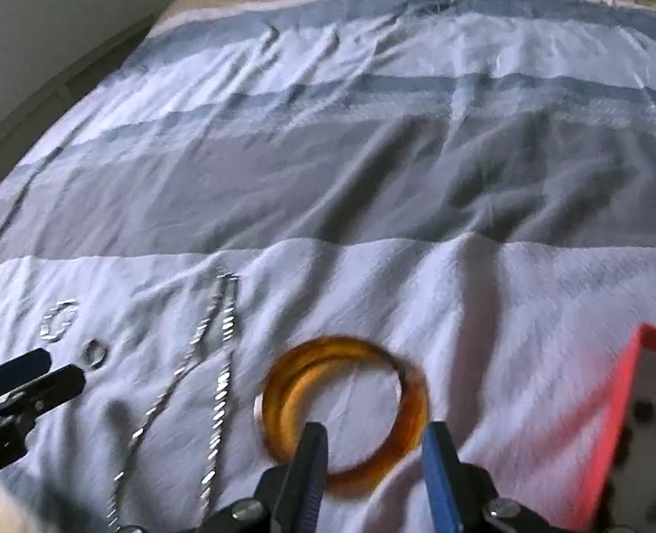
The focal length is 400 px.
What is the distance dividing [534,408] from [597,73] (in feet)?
1.341

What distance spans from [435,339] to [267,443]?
0.303 ft

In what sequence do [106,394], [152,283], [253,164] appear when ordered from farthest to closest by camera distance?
[253,164], [152,283], [106,394]

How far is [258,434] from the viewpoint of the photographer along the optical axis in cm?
17.4

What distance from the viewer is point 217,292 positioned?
0.239 m

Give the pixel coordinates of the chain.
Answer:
[221,386]

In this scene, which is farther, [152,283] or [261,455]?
[152,283]

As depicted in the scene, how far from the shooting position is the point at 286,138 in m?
0.349

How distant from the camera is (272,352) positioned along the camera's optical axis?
0.202 meters

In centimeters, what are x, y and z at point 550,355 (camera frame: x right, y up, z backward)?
(10.3, -3.9, -16.3)

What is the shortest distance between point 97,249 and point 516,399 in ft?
1.131

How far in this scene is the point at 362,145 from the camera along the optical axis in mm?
308

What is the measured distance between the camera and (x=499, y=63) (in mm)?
392

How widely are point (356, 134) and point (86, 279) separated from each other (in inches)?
9.98

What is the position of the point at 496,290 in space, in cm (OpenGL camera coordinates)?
(8.5, -1.1, -19.2)

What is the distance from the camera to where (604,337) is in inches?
6.22

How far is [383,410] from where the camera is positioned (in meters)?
0.167

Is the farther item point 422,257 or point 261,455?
point 422,257

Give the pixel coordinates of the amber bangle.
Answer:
[345,411]
